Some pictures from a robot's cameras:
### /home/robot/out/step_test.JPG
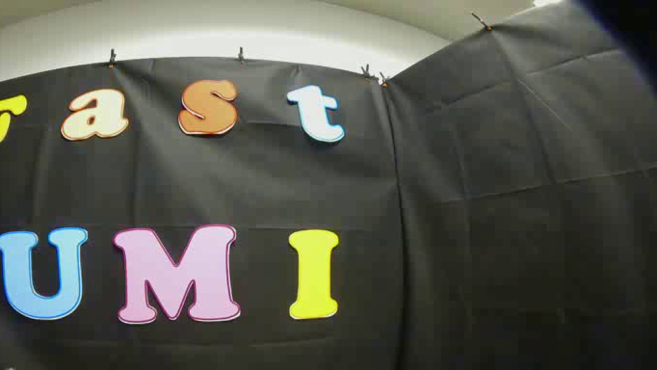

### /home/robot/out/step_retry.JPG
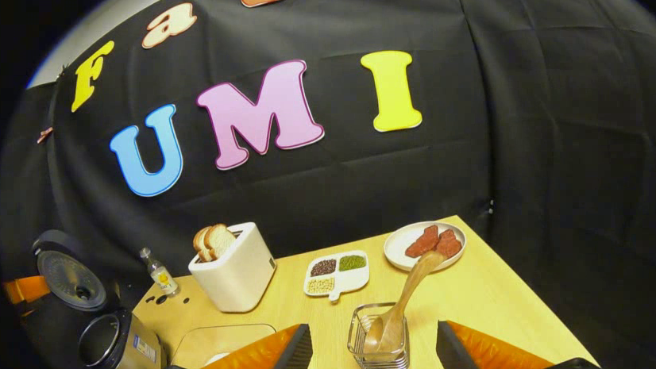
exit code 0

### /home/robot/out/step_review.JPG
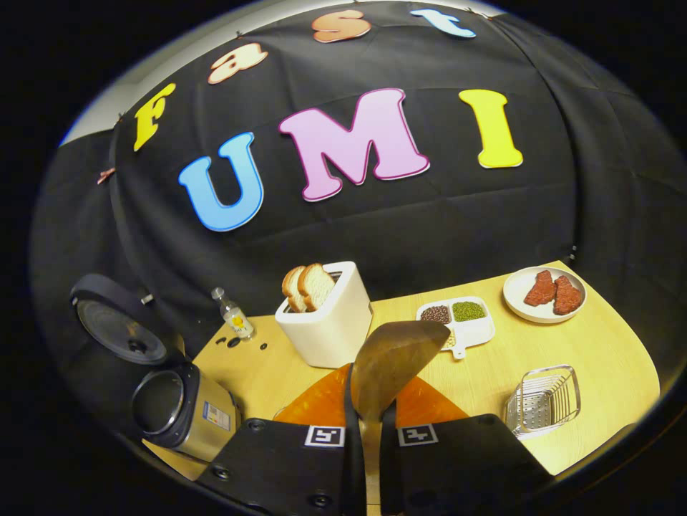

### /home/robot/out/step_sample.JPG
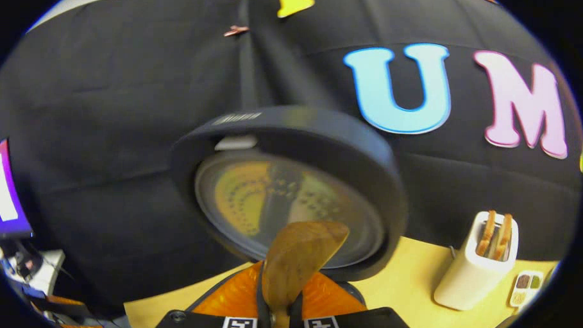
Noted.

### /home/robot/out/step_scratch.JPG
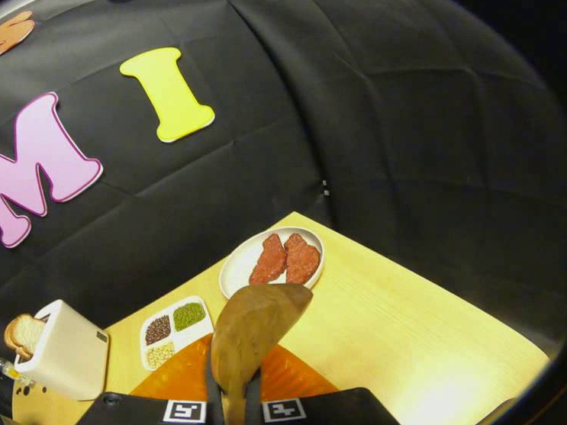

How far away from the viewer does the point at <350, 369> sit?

23.4 cm

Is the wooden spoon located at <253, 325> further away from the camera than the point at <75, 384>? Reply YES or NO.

NO

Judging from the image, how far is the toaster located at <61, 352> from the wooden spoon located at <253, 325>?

44.0 cm

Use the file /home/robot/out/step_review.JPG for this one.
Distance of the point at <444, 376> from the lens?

31.8 cm

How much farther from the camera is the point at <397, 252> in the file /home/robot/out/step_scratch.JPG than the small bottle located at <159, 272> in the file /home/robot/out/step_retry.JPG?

20.7 cm

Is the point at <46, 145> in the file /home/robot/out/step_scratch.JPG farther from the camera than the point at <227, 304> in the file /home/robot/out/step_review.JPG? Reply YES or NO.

NO

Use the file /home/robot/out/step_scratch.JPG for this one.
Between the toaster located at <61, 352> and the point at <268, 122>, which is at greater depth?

the point at <268, 122>

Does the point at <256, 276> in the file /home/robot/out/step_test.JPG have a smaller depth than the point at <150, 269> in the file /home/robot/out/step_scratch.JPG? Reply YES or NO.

NO

